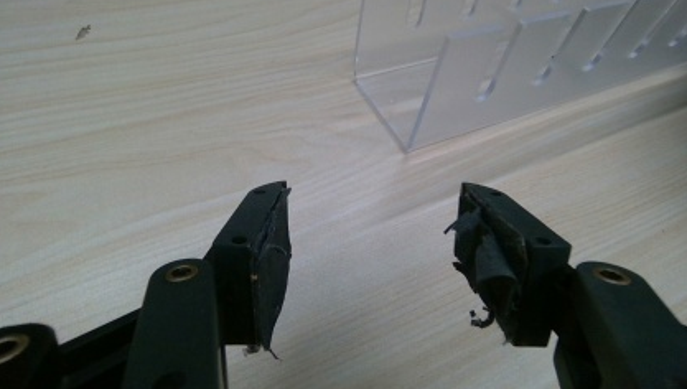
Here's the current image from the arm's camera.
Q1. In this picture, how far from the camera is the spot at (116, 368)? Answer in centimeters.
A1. 6.1 centimeters.

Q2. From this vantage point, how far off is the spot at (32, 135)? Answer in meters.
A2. 0.177 meters.

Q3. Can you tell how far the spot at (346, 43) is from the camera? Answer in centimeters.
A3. 24.5 centimeters.

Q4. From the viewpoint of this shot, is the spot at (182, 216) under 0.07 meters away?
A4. No.

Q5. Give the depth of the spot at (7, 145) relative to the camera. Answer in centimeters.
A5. 17.2 centimeters.

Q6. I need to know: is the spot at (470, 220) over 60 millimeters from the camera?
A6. Yes.

